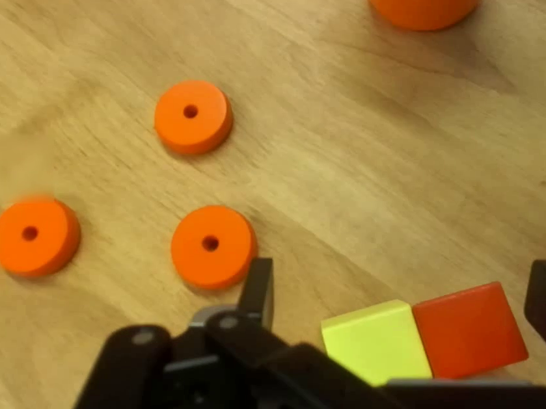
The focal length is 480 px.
[request] Splitting the picture with one vertical line so the yellow block near (x=370, y=335) and the orange-red block near (x=472, y=339) land on different sides, which side gets the yellow block near (x=370, y=335): left or right?
[reply] left
[request] Which is horizontally closer to the right edge of the image, the yellow block near (x=370, y=335) or the orange-red block near (x=472, y=339)?
[reply] the orange-red block
